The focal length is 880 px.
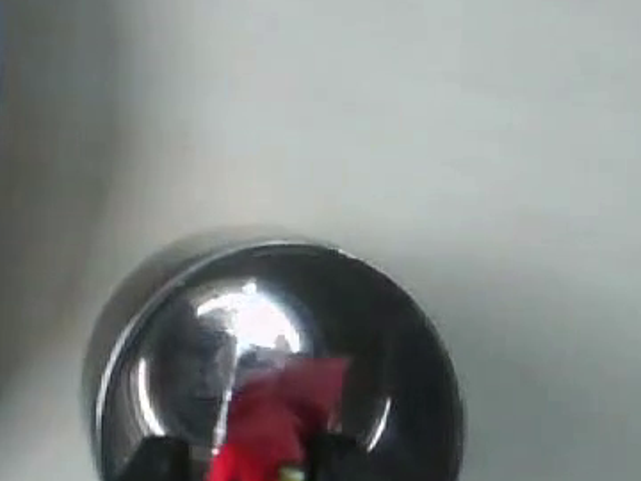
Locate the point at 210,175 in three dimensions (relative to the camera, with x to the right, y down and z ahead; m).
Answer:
(-0.029, -0.017, 0.228)

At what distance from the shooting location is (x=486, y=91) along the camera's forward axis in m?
0.246

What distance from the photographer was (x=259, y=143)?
0.231 metres

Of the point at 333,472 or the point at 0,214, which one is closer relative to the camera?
the point at 333,472

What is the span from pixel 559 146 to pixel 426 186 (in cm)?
4.0

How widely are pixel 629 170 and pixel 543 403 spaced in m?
0.069

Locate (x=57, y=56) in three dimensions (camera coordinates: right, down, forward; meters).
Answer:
(-0.067, -0.047, 0.220)

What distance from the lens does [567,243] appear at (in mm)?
250

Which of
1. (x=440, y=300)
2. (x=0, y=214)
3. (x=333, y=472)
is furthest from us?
(x=440, y=300)

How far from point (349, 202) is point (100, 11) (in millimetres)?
81

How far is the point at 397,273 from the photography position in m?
0.239

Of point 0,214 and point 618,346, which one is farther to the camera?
point 618,346

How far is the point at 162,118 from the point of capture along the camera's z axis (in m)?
0.225

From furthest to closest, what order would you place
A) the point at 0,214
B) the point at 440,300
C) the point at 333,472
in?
the point at 440,300
the point at 0,214
the point at 333,472

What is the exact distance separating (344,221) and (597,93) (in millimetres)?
80

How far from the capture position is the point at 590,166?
0.252 m

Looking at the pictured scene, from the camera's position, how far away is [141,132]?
0.224 meters

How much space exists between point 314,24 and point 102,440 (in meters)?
0.130

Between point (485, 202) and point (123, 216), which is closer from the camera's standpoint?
point (123, 216)

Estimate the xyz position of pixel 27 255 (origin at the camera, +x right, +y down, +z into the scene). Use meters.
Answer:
(-0.074, 0.004, 0.217)

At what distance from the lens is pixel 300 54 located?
23.4cm

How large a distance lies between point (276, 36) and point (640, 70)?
10.3 cm

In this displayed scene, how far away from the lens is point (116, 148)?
0.730 ft
